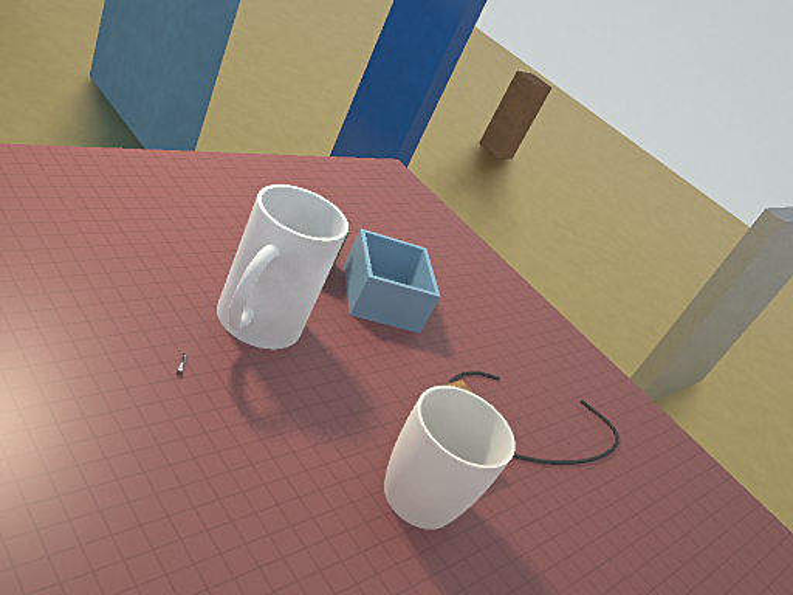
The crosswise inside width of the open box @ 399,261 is 6 centimetres.
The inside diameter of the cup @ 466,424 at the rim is 7 centimetres.
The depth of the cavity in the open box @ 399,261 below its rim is 4 centimetres.
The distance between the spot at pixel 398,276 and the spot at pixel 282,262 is 22 centimetres.
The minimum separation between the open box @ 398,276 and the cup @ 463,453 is 16 centimetres.
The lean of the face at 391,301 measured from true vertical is 0 deg.
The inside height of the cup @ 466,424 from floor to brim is 7 centimetres.
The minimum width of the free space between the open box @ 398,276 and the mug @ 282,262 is 5 centimetres.
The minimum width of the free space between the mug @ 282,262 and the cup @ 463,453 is 12 centimetres.
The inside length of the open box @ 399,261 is 7 centimetres.
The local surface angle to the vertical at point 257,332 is 1 deg.
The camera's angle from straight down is 59 deg.
